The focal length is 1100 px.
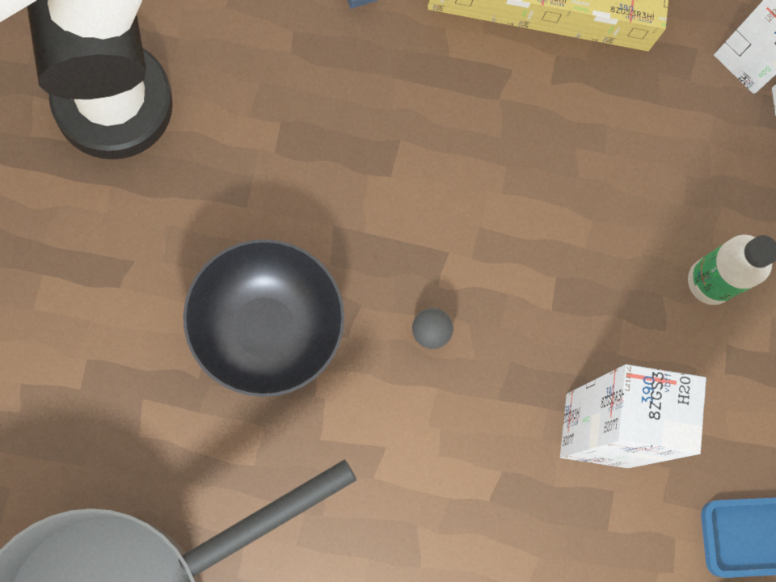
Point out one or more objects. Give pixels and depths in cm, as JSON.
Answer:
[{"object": "bowl", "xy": [263, 318], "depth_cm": 114.6}, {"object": "box", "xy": [634, 418], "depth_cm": 95.7}]

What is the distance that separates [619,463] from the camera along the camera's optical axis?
1.121 meters

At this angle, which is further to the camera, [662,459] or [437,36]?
[437,36]

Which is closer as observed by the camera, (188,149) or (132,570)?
(132,570)

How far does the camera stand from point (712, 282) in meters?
1.149

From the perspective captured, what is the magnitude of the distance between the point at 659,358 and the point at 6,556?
68.1 centimetres

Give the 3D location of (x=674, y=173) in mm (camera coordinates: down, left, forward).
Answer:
(-131, -320, 1232)

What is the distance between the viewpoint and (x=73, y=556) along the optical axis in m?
1.076

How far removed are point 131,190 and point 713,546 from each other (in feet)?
2.322

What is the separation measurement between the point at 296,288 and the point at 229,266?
0.239 ft

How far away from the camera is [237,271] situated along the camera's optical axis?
1.134 metres

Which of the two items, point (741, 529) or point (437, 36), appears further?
point (437, 36)

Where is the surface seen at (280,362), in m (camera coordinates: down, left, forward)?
(0.074, 0.110, 1.135)

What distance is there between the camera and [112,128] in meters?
1.142

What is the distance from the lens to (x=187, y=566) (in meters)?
0.978

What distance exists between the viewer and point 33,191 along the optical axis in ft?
3.788

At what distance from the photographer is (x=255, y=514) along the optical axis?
0.984m

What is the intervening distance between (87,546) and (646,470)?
57.2 centimetres
